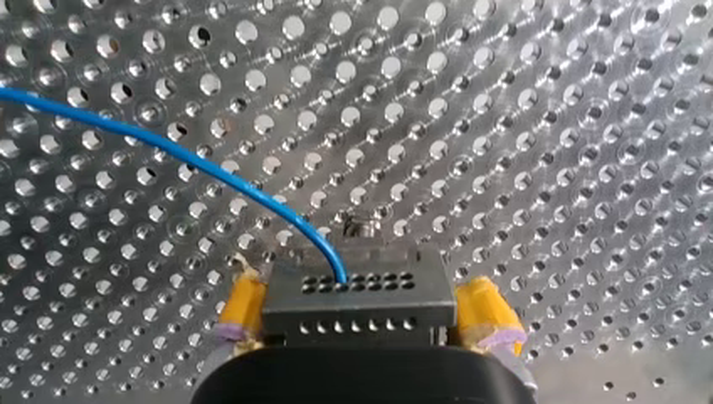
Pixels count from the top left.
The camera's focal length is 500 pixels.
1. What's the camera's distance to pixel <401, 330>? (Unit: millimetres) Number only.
112
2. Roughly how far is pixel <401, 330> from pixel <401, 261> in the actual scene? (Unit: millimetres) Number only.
18
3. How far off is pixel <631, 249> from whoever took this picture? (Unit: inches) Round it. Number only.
10
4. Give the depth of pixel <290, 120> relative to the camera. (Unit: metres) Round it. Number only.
0.23
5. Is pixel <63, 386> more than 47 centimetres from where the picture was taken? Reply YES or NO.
NO.
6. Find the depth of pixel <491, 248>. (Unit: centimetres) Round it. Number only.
26
